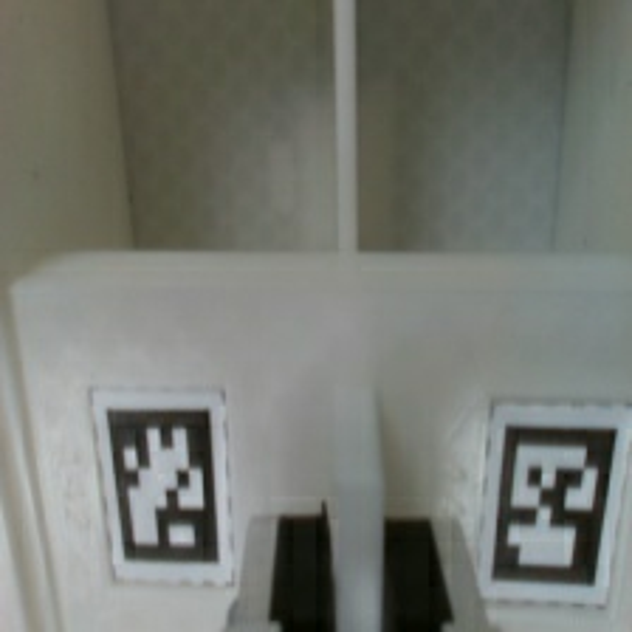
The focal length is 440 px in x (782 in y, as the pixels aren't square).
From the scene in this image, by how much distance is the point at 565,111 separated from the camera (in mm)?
124

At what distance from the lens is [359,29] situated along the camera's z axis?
121mm

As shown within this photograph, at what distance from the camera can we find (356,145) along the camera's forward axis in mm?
127

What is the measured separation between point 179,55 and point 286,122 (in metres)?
0.031

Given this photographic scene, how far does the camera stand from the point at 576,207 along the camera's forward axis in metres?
0.120

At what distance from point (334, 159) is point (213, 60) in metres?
0.037

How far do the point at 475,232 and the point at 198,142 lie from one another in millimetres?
82

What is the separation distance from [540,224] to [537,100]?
0.020 meters

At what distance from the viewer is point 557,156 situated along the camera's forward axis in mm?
127

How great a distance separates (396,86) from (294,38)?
0.029 m

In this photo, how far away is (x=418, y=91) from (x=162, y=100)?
7.3cm

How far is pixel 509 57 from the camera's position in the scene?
12.2cm

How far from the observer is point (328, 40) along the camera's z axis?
0.123 meters

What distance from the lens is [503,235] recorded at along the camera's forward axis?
0.431 feet

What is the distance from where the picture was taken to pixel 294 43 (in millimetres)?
123

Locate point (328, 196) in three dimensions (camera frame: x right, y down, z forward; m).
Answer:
(0.002, -0.019, 0.132)

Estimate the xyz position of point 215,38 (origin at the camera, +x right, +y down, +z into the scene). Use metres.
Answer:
(-0.029, -0.042, 0.123)

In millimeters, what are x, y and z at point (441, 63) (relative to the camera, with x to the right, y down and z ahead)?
(33, -38, 122)
